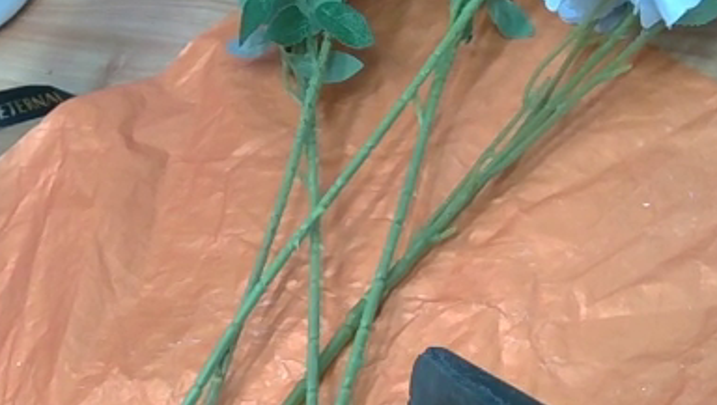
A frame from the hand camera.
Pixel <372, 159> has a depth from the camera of 392 mm.
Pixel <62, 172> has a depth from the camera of 430 mm.
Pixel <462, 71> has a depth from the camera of 405 mm.
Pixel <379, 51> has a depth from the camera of 434 mm.
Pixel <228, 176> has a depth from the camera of 416 mm.
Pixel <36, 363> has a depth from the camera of 373 mm.
